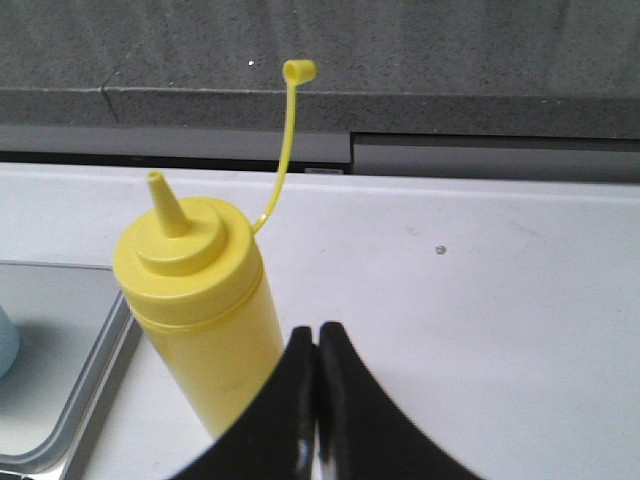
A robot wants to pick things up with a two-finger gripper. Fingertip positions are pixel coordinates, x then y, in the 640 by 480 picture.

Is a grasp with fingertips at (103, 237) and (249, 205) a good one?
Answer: Yes

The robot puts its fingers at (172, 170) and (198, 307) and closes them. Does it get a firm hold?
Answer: Yes

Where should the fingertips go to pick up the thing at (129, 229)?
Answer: [[105, 262], [253, 221]]

